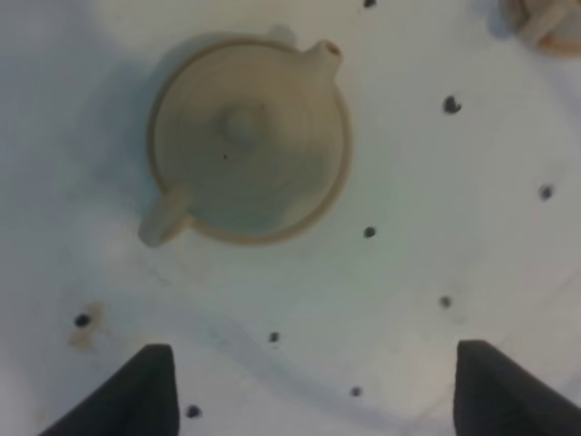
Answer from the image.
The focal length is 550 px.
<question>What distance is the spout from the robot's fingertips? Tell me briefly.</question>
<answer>Around 202 millimeters to the spout.</answer>
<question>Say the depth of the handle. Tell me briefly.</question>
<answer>279 millimeters.</answer>
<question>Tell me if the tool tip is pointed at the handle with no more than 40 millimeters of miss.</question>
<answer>no</answer>
